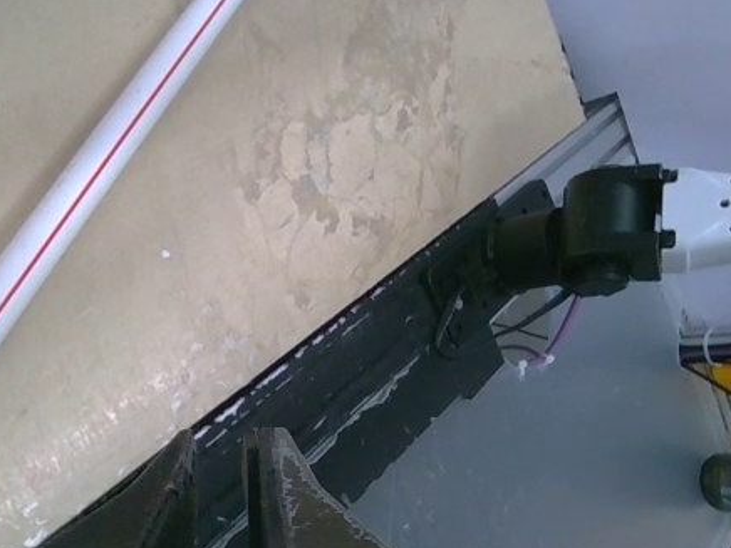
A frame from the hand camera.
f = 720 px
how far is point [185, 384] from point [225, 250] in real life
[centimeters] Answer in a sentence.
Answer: Point [225, 250] and point [185, 384] are 8.9cm apart.
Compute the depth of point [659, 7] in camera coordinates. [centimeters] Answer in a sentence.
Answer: Measured from the camera, point [659, 7] is 76.0cm away.
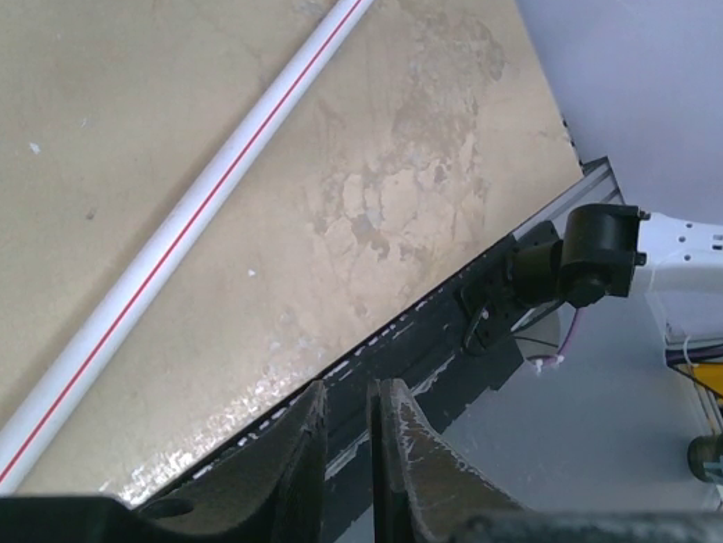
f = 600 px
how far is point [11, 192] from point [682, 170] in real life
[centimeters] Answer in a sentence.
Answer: Point [682, 170] and point [11, 192] are 74.6cm apart.
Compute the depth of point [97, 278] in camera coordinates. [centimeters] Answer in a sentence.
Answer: Measured from the camera, point [97, 278] is 39.1cm away.
